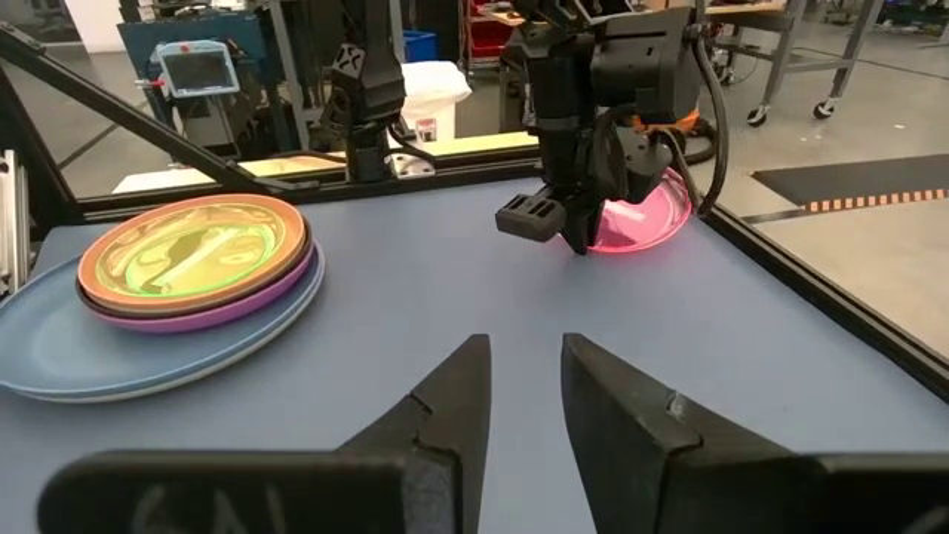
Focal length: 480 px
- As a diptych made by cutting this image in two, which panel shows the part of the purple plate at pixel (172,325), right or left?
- Left.
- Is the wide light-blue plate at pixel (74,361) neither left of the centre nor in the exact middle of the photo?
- No.
